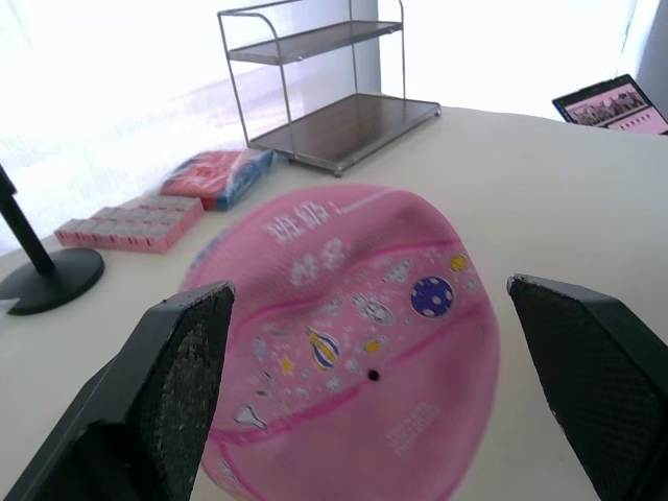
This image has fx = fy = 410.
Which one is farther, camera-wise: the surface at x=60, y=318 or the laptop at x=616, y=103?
laptop at x=616, y=103

